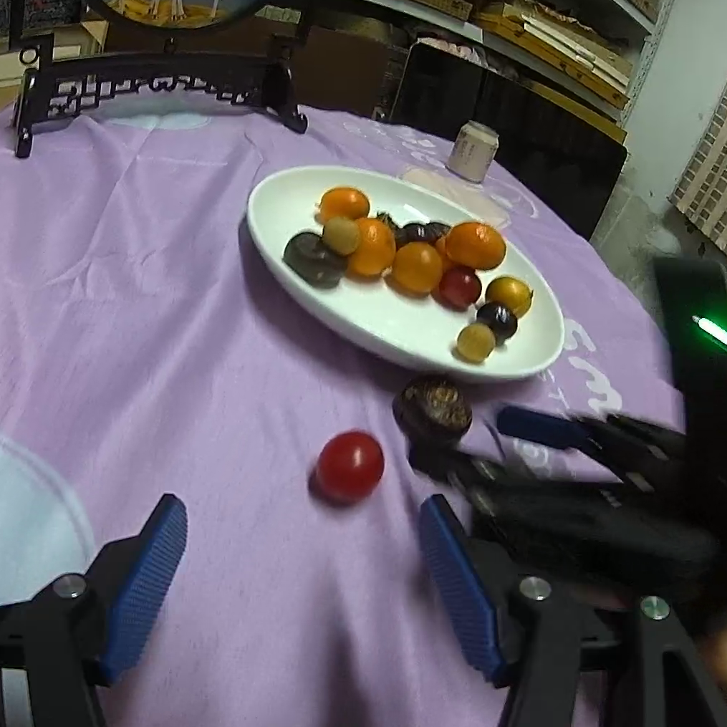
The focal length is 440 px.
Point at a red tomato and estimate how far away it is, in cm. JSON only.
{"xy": [350, 467], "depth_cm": 17.8}
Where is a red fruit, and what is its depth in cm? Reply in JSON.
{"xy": [458, 289], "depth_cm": 29.3}
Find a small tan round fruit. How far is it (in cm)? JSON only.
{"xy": [342, 234], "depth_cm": 26.1}
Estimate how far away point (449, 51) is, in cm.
101.9
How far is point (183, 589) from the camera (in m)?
0.146
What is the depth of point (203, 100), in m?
0.511
